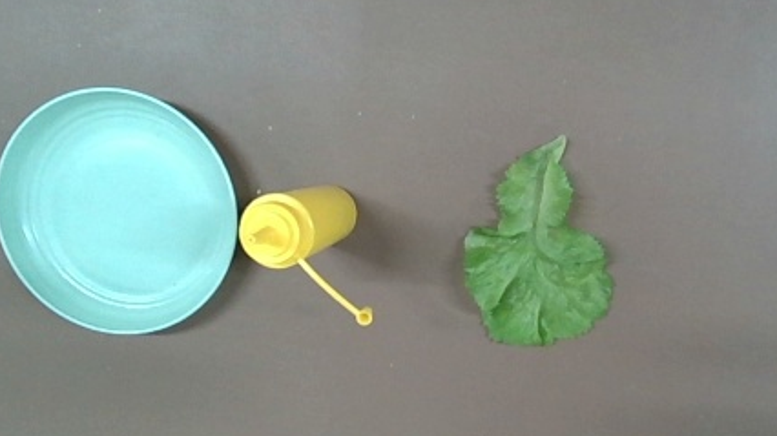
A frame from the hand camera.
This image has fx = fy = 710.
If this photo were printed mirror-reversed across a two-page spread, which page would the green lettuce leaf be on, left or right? left
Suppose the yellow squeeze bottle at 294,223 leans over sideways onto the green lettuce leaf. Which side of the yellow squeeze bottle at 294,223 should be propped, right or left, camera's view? right
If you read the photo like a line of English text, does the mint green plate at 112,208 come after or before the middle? before
